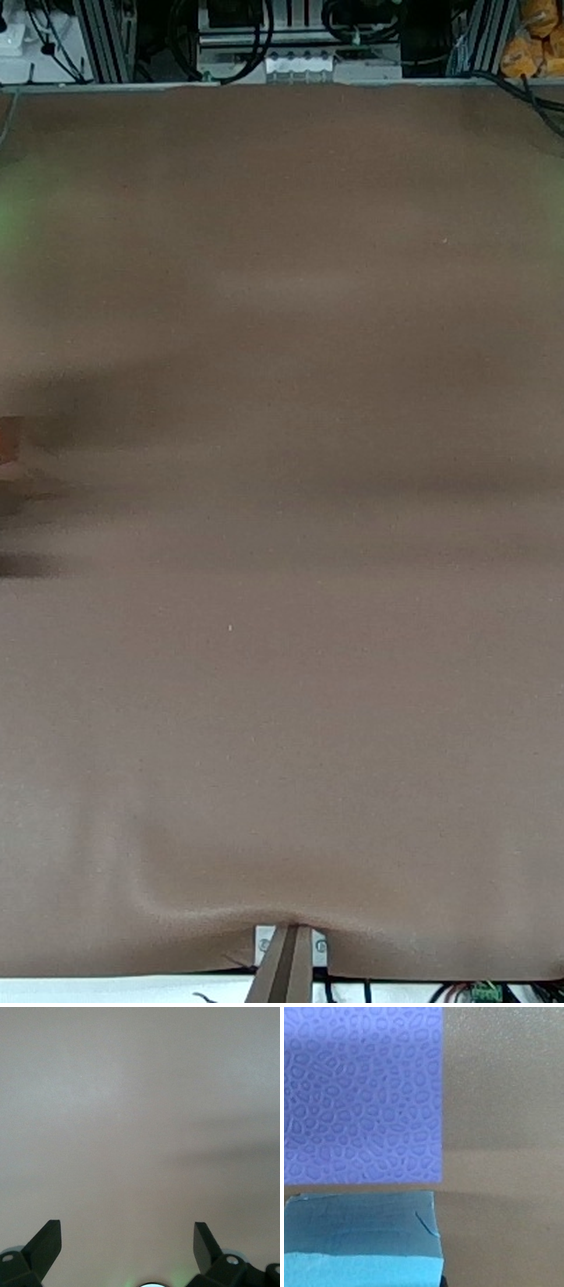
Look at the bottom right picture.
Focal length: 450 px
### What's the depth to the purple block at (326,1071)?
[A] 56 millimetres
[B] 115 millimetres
B

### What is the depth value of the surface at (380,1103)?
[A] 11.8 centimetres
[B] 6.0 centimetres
A

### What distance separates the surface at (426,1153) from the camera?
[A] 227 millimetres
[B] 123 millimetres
B

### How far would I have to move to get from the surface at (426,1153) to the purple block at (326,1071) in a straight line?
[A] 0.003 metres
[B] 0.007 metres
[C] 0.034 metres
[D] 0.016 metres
C

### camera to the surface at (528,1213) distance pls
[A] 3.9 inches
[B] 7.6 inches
B

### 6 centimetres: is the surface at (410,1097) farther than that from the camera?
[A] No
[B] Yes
B

